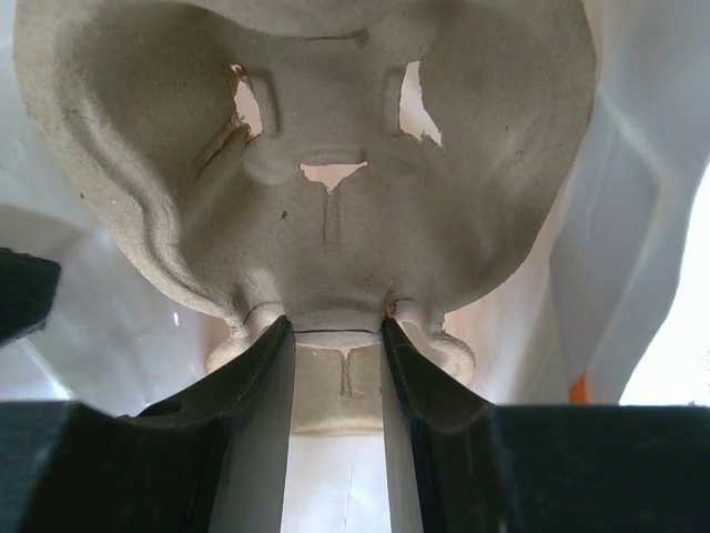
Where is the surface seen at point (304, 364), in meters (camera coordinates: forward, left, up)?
(0.165, 0.020, -0.035)

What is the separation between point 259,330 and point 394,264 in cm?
5.1

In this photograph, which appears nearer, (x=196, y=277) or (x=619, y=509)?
(x=619, y=509)

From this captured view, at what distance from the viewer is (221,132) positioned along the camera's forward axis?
0.120 meters

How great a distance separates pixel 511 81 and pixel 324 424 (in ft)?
0.435

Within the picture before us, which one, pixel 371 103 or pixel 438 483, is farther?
pixel 371 103

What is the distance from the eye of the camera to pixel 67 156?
9.0cm

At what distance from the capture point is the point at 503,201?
0.348ft

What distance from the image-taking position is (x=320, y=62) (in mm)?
114

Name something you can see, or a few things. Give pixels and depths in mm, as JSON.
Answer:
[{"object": "moulded pulp cup carrier", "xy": [323, 146], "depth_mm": 131}]

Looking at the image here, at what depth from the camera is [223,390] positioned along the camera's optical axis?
85 millimetres

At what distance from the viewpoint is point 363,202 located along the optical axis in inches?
5.30

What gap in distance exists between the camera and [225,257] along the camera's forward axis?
5.15 inches

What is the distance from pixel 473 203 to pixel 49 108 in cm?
9.6

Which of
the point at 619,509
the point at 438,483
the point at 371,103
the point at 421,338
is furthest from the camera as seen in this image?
the point at 421,338

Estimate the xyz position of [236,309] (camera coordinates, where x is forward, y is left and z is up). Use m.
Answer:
(0.136, 0.038, -0.012)

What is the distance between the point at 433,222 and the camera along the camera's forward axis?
0.422ft

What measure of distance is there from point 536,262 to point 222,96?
17.6cm
